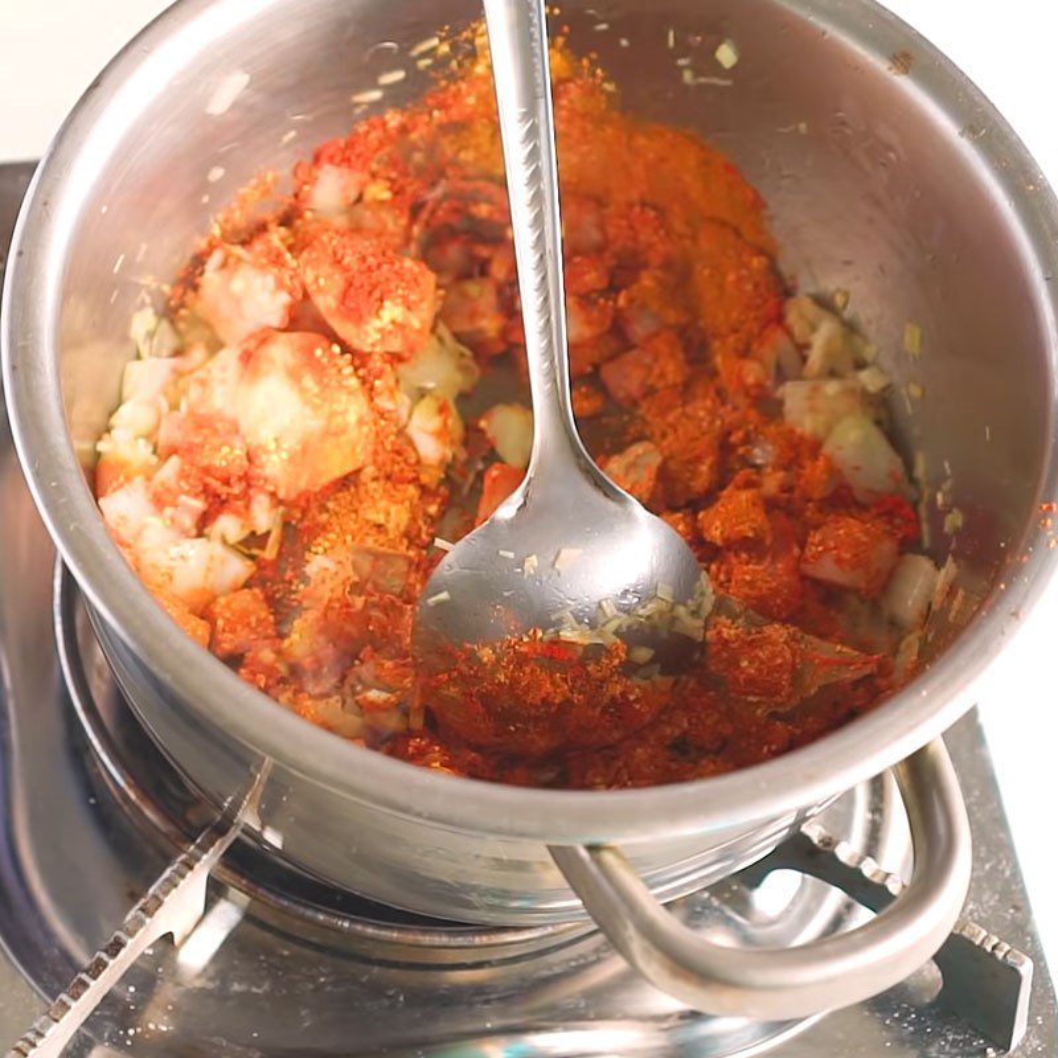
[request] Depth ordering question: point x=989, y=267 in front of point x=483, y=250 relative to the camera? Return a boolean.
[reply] true
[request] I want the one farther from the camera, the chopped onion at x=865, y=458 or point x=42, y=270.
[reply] That's the chopped onion at x=865, y=458.
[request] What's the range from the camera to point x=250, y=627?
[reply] Estimated at 0.431 meters.
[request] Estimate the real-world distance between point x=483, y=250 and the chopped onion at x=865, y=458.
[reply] Approximately 0.098 meters.
